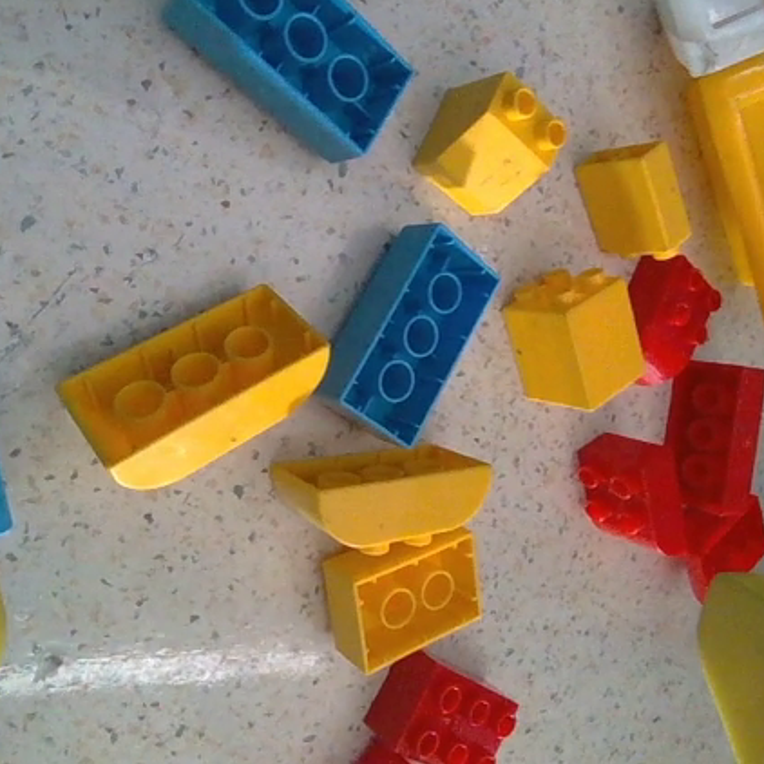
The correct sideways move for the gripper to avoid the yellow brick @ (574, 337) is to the left.
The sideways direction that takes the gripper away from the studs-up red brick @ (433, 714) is left.
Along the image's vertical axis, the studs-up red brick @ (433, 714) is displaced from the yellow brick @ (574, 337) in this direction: down.
